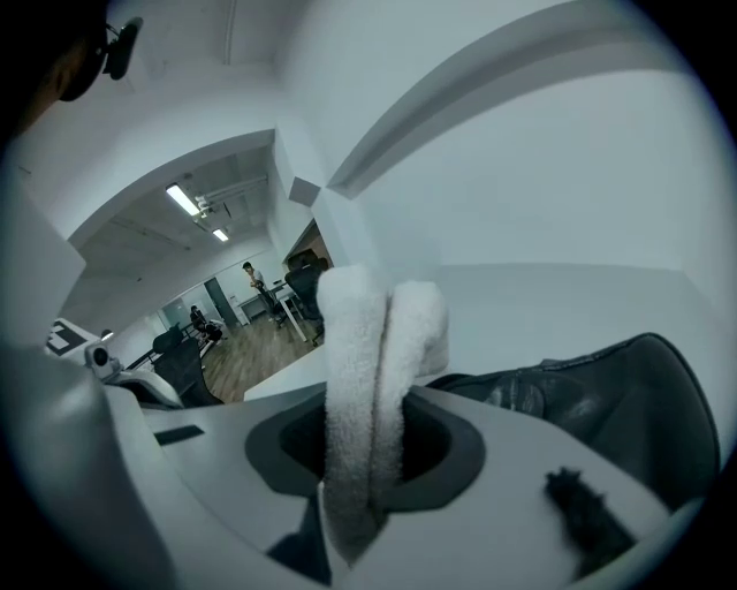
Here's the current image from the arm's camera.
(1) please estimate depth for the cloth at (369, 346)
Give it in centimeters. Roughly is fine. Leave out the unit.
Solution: 8
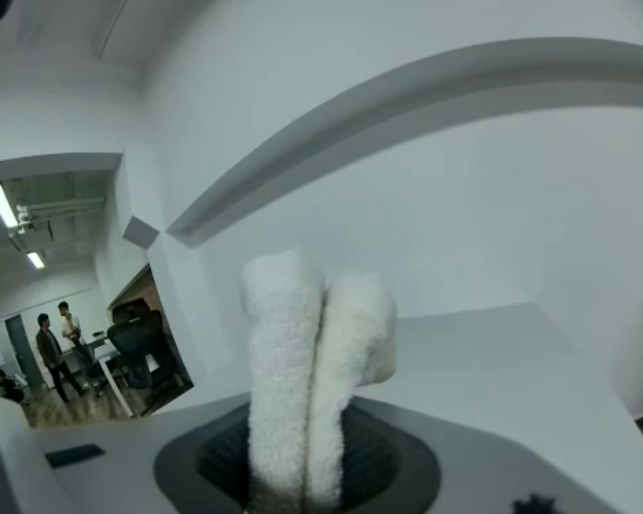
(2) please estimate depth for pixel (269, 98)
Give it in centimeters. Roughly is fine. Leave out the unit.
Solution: 64
